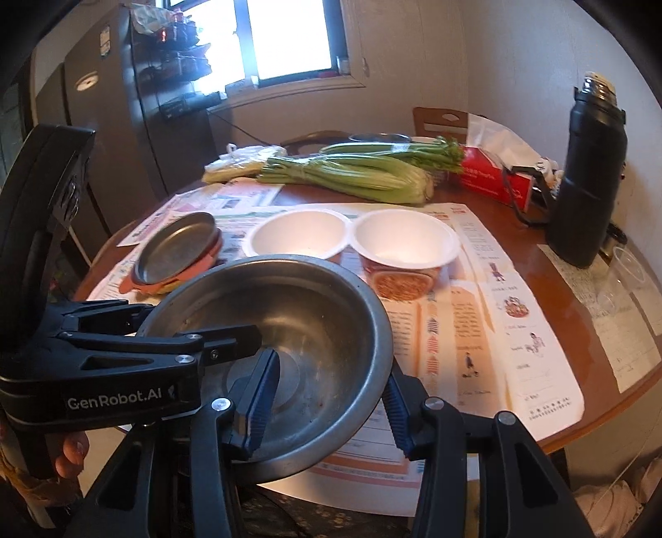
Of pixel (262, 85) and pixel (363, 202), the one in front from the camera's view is pixel (363, 202).
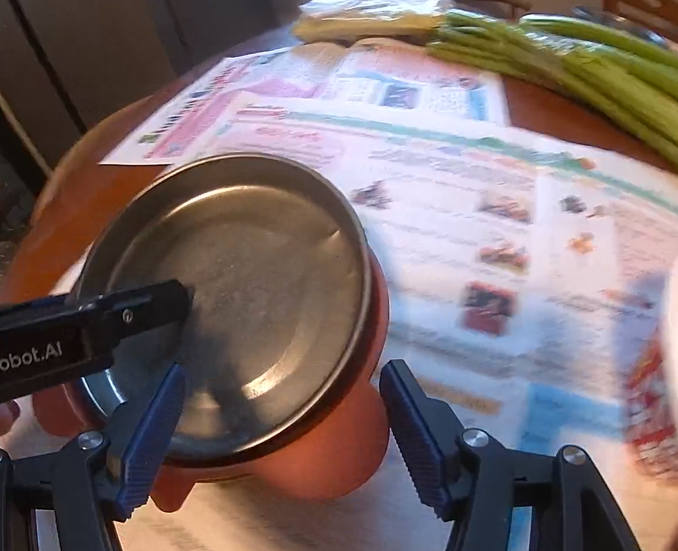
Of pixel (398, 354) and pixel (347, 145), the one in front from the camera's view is pixel (398, 354).
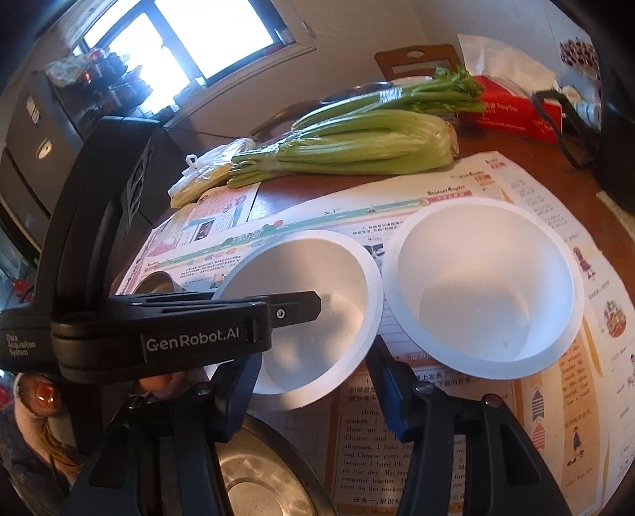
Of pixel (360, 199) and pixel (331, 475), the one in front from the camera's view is pixel (331, 475).
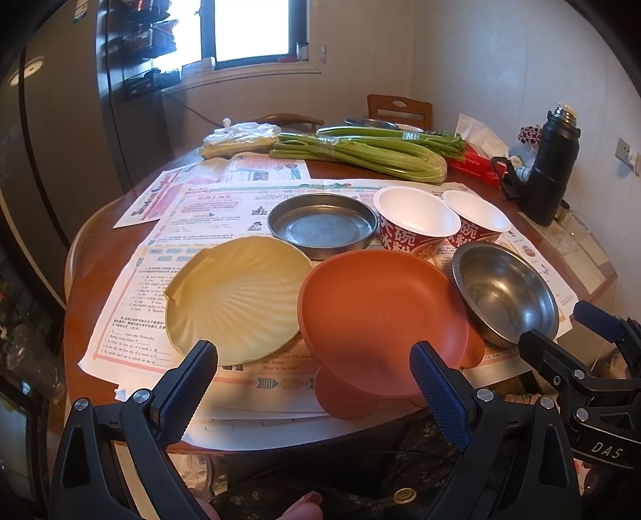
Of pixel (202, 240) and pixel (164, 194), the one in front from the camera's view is pixel (202, 240).
